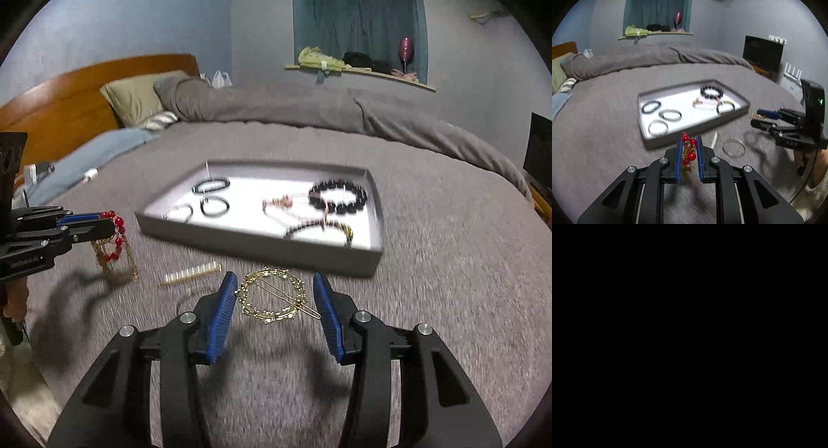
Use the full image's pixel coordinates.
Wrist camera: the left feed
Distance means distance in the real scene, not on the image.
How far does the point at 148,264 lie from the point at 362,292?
214 millimetres

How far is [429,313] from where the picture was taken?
13.2cm

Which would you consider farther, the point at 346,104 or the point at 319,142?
the point at 346,104

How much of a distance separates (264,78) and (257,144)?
2010mm

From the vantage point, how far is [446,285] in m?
0.150

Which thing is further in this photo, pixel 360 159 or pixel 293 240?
pixel 360 159

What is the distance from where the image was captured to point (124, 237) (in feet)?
0.529

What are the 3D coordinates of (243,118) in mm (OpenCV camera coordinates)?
(-126, -447, 797)

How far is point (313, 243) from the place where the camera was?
0.171 m

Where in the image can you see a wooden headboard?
(69, 100)

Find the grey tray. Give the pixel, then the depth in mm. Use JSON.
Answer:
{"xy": [263, 254], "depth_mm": 194}

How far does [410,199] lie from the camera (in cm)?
28.4

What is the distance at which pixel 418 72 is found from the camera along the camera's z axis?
4.513ft

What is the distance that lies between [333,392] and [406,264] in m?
0.144

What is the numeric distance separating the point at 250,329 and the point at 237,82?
103.79 inches

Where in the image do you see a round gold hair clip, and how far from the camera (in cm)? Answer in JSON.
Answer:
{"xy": [273, 297], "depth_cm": 16.7}

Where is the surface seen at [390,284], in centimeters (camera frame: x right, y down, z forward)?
(10.5, 5.2, 16.5)

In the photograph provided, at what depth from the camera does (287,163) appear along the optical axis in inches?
13.16

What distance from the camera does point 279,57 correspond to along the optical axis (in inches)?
68.91

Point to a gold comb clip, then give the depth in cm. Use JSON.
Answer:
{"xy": [189, 274], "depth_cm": 18.8}

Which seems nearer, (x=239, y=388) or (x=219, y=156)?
(x=239, y=388)
